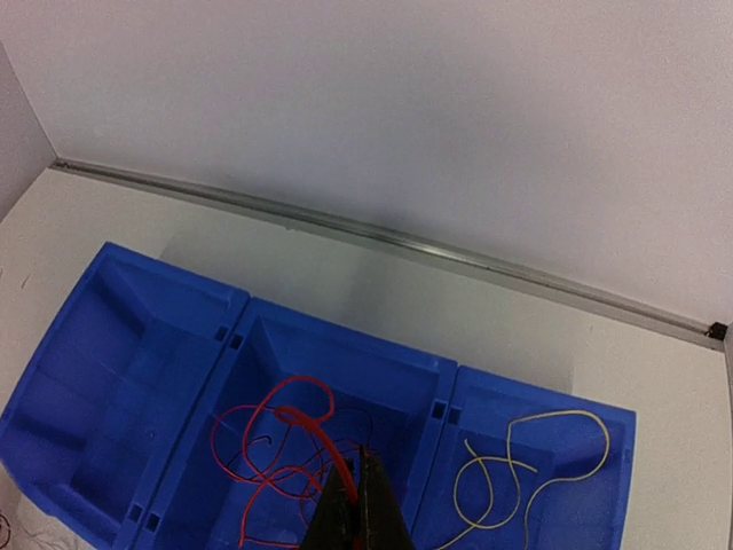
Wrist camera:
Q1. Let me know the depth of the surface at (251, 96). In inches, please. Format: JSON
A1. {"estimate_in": 15}

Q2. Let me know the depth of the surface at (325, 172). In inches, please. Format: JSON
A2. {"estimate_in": 17}

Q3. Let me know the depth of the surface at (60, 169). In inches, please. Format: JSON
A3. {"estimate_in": 20}

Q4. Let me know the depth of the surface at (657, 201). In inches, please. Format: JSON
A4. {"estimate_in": 12}

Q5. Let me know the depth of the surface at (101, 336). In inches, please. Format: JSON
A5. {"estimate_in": 12}

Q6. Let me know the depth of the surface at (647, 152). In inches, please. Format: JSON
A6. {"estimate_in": 11}

